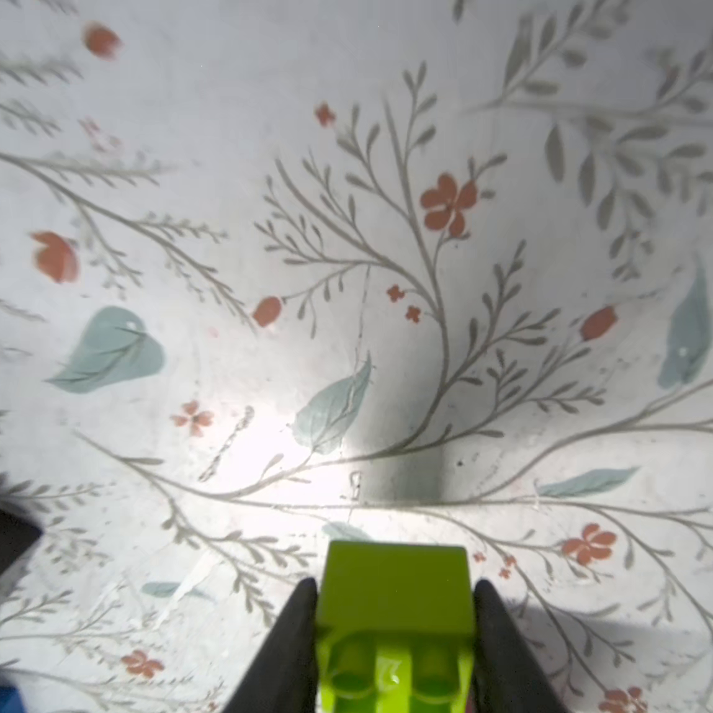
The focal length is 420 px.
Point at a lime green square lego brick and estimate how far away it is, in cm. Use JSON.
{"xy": [394, 587], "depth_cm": 8.8}
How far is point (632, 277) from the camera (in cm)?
10.3
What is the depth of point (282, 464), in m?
0.123
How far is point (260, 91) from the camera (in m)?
0.090
